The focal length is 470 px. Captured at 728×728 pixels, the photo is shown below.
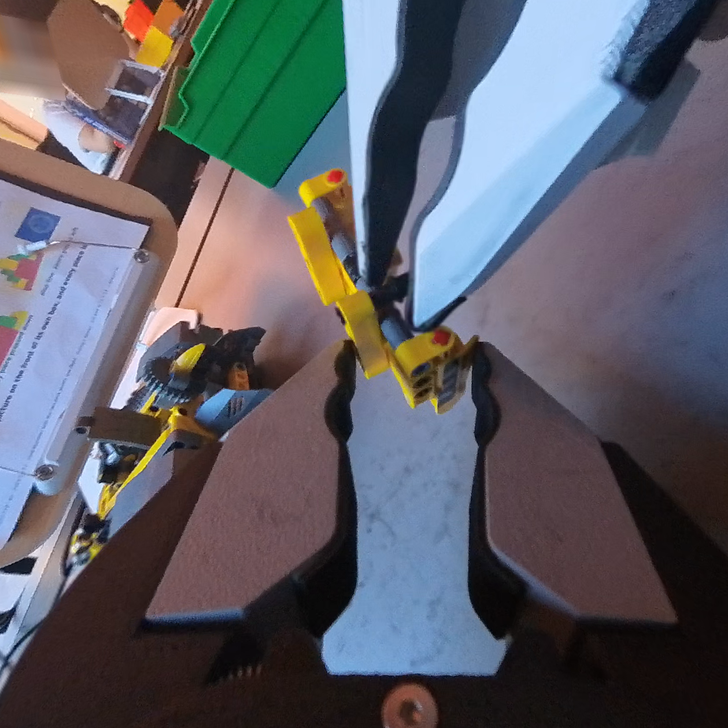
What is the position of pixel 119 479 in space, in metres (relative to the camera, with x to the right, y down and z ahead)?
(-0.132, 0.066, 0.272)

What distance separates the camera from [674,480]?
0.11m

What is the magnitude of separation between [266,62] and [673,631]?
46.5cm

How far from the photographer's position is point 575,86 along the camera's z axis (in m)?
0.07

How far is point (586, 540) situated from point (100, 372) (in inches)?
15.96

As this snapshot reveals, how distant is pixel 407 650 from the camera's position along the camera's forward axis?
0.15 meters

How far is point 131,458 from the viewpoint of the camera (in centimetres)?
27.4

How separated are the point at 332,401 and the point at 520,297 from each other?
4.22 inches

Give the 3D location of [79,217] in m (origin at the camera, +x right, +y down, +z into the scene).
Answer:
(-0.244, -0.125, 0.450)

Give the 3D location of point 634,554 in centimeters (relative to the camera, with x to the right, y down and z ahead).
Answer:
(4.2, 2.9, 6.5)

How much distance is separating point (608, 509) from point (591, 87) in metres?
0.07

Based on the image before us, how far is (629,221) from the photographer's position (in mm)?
155

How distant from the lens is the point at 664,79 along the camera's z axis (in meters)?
0.07

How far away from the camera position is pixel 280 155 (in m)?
0.46

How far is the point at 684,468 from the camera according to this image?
0.11m

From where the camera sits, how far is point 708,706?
4.7 cm
